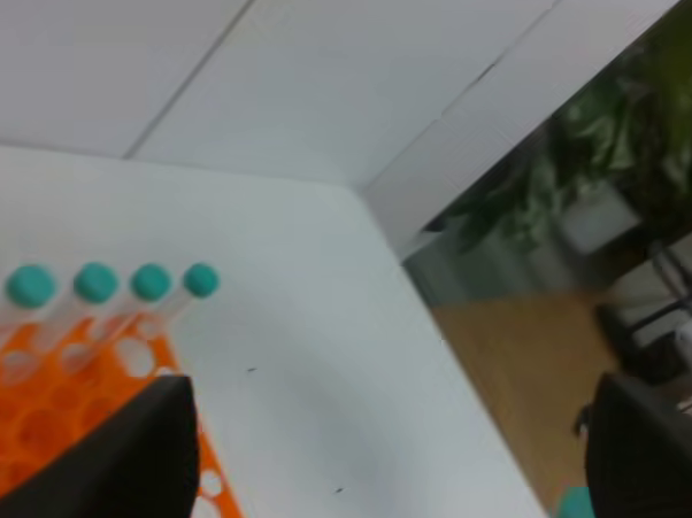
Select the object closer to the gripper's fingertips: the teal cap at pixel column 200, row 279 or the teal-green cap at pixel column 29, row 287. Answer: teal-green cap
Along the gripper's pointing axis, does a displacement of 13 cm bring the fingertips beyond the plane level with the test tube at pixel column 95, row 281? Answer: No.
Left or right: in which direction does the test tube at pixel column 95, row 281 need to move to be horizontally centred, with the camera kept still? Answer: right
